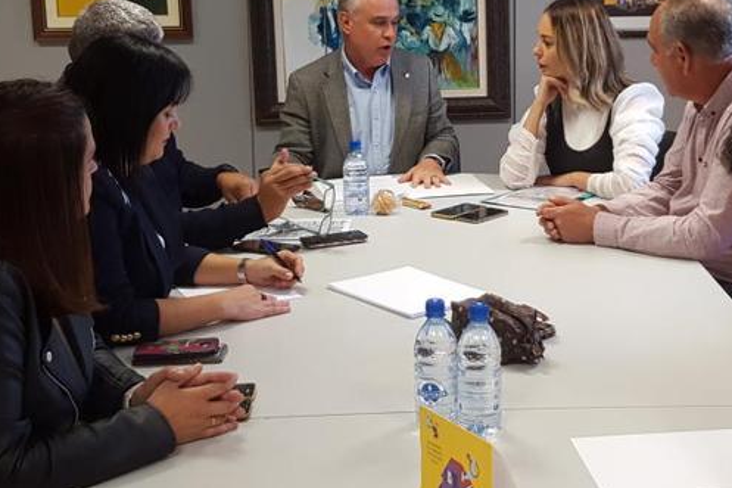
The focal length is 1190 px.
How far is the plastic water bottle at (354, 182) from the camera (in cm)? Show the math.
Edge pixels: (356, 139), (356, 216)
True size ~ 23.8 cm
Size in pixels = 216 - 139 = 77 px
Distance from the camera = focal length * true size / size in pixels = 1190 * 23.8 / 77 = 367.8 cm
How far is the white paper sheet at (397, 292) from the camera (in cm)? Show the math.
Edge pixels: (328, 287), (484, 292)
True size ~ 36.4 cm
Size in pixels = sqrt((484 - 328)**2 + (292 - 287)**2) = 156 px
Distance from the camera = focal length * true size / size in pixels = 1190 * 36.4 / 156 = 277.7 cm
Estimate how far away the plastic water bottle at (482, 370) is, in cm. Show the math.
Edge pixels: (479, 300), (479, 436)
True size ~ 22.9 cm
Size in pixels = 436 - 300 = 136 px
Distance from the camera = focal length * true size / size in pixels = 1190 * 22.9 / 136 = 200.4 cm
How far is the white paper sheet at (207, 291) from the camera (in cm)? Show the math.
Edge pixels: (172, 291), (303, 294)
True size ~ 30.6 cm
Size in pixels = sqrt((303 - 172)**2 + (294 - 291)**2) = 131 px
Distance from the camera = focal length * true size / size in pixels = 1190 * 30.6 / 131 = 278.0 cm
